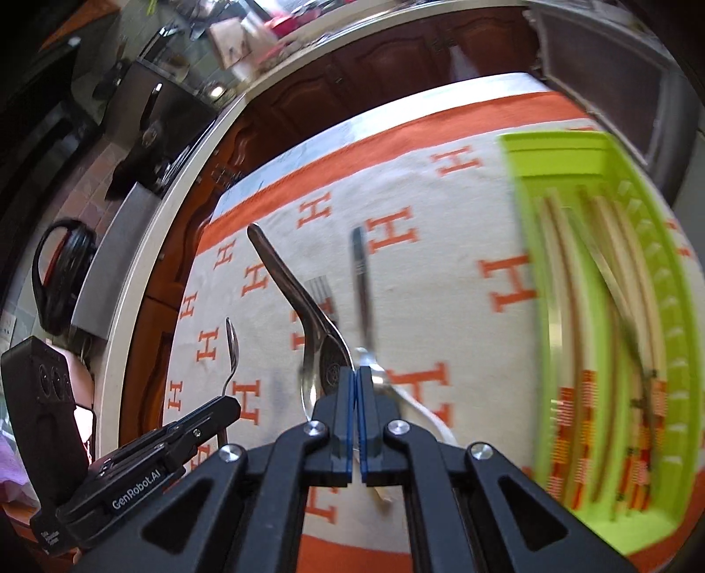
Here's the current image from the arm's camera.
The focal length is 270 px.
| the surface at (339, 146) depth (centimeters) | 36.0 |
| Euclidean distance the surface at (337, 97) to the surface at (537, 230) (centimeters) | 93.0 |
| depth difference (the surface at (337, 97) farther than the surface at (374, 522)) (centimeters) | 61.5 |
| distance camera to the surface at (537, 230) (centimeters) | 16.9 |
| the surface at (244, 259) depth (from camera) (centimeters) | 34.8 |
